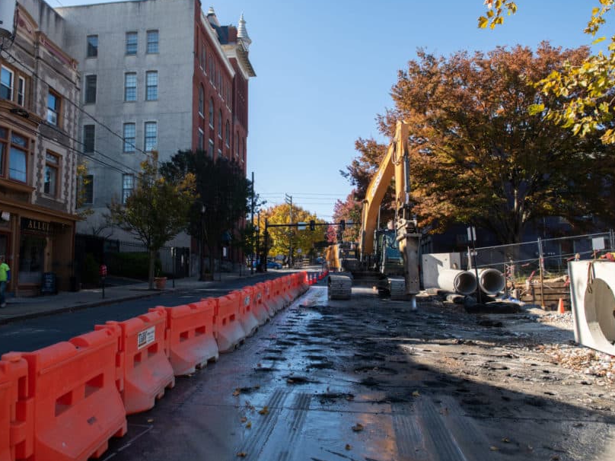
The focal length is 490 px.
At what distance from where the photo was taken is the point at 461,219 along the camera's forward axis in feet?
86.1

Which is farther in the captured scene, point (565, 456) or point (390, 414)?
point (390, 414)

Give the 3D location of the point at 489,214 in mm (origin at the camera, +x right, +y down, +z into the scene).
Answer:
(9429, -841, 26211)

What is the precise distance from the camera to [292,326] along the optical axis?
11961mm

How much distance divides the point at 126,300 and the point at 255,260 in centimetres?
5461

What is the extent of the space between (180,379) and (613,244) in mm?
16419

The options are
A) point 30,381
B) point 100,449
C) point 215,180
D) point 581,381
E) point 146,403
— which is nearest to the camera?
point 30,381

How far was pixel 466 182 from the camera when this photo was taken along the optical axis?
2555 cm

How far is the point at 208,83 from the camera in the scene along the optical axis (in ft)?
156

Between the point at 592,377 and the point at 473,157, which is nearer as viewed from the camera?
the point at 592,377

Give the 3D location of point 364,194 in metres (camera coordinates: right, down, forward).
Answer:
(3.87, -2.44, 33.83)

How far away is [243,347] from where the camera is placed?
9.01 meters

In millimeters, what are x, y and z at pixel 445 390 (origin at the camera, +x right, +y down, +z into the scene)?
(1698, 1978, 6165)

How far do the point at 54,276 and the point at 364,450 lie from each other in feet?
68.4

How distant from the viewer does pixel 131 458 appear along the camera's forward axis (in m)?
3.86

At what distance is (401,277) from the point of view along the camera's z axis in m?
19.3

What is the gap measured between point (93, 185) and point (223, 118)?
18.3 m

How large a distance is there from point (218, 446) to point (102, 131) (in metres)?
42.3

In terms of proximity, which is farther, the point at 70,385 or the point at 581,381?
the point at 581,381

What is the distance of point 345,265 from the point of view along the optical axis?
2236cm

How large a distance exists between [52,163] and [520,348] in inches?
854

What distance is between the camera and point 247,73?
67.9 metres

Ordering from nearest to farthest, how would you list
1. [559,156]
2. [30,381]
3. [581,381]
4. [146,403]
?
[30,381], [146,403], [581,381], [559,156]
